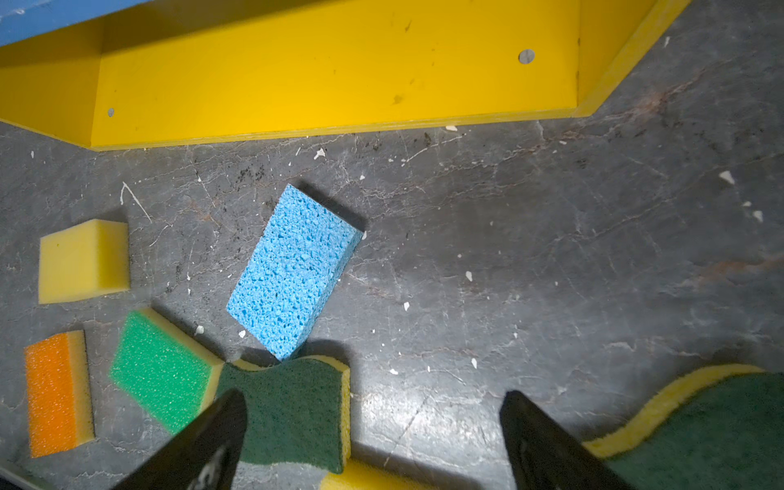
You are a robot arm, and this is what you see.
- If a waterline drawn on the image rose steadily from its bottom edge, which of the blue sponge @ (308, 242) or the orange sponge @ (55, 358) would it reach last?
= the blue sponge
- Which of the blue sponge @ (308, 242) or the bright green sponge @ (164, 368) would a wiper moving downward from the image's top border reach sooner?
= the blue sponge
- To keep a tool well away from the blue sponge @ (308, 242), on which side of the orange sponge @ (55, 358) should it wait, right or left in the image?
= left
- Trading the positions of the blue sponge @ (308, 242) and the orange sponge @ (55, 358), which of them, the blue sponge @ (308, 242) or the orange sponge @ (55, 358), moves to the right?
= the orange sponge
